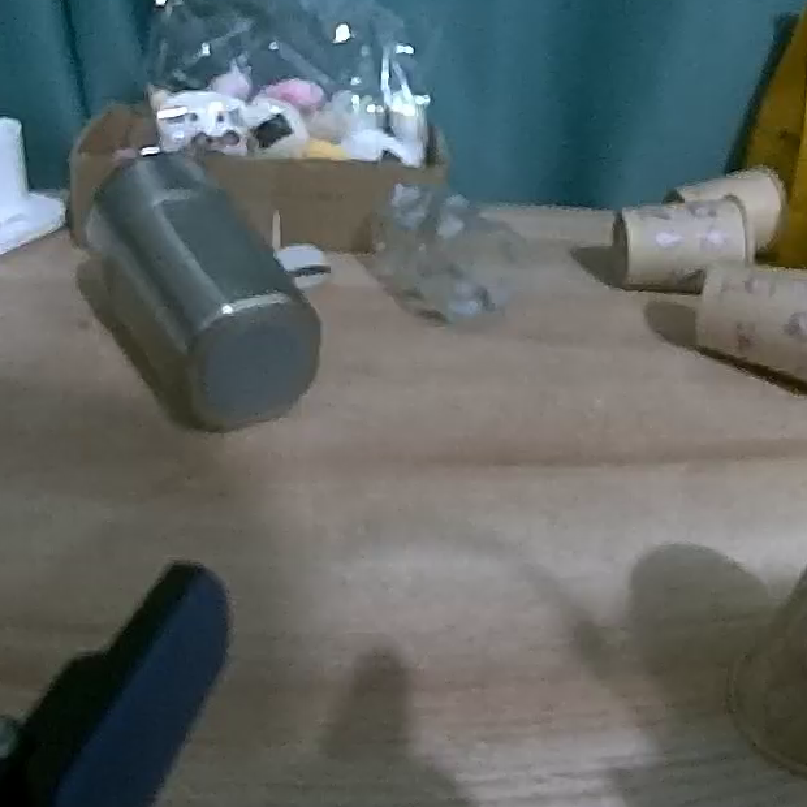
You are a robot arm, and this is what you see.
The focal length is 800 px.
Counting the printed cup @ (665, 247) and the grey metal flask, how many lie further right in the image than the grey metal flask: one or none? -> one
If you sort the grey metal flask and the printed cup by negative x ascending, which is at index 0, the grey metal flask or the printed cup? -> the printed cup
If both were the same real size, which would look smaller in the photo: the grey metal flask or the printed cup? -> the printed cup
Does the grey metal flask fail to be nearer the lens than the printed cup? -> no
